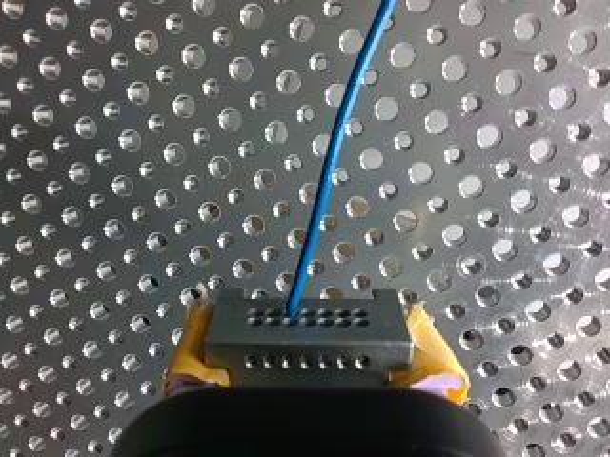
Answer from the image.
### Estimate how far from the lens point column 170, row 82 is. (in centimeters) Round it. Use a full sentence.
In this image, the depth of point column 170, row 82 is roughly 24 centimeters.

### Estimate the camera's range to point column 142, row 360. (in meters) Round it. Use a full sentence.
Measured from the camera, point column 142, row 360 is 0.26 meters away.

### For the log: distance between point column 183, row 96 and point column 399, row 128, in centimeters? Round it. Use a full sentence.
distance from point column 183, row 96 to point column 399, row 128 is roughly 9 centimeters

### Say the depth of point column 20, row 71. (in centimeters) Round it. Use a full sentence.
The z-distance from the camera to point column 20, row 71 is 24 centimeters.

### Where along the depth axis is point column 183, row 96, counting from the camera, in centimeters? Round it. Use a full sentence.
The camera sees point column 183, row 96 at a depth of 24 centimeters.

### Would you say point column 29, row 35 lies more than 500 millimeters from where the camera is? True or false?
False

